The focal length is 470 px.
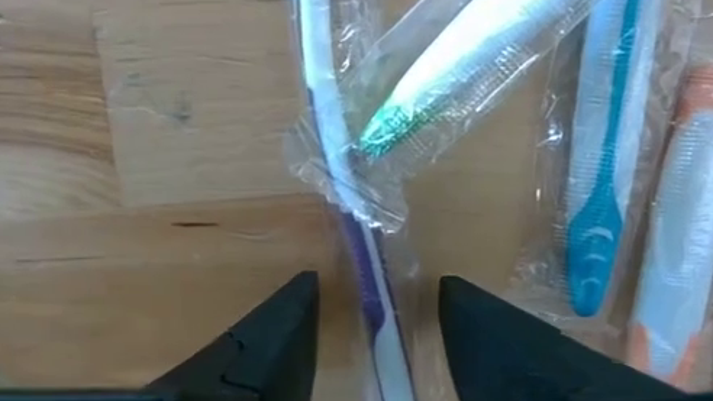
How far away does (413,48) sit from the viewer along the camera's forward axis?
0.377ft

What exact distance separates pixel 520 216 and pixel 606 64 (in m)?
0.041

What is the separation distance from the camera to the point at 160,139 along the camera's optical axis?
4.11 inches

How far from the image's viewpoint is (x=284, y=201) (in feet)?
0.370

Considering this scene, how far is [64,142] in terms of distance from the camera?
103 mm

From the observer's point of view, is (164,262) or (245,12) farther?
(164,262)

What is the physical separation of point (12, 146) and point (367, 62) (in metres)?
0.084

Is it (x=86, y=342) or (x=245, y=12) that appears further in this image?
(x=86, y=342)

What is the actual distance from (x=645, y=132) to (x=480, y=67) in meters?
0.046

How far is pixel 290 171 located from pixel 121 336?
67 mm

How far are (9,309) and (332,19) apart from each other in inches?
4.42

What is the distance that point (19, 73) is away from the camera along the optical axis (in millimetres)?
99

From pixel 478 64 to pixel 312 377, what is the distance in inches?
3.19

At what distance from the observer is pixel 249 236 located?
0.113 m

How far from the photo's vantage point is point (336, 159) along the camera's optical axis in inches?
4.57

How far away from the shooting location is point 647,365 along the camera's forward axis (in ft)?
0.395

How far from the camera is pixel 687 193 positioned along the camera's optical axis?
4.82 inches

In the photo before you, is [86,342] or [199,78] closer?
[199,78]

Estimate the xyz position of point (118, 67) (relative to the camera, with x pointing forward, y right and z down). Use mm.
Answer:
(100, -52, -29)

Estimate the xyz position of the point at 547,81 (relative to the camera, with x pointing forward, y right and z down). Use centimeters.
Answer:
(11.7, 4.6, -2.9)

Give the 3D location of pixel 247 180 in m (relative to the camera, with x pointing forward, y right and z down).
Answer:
(0.109, -0.026, -0.005)
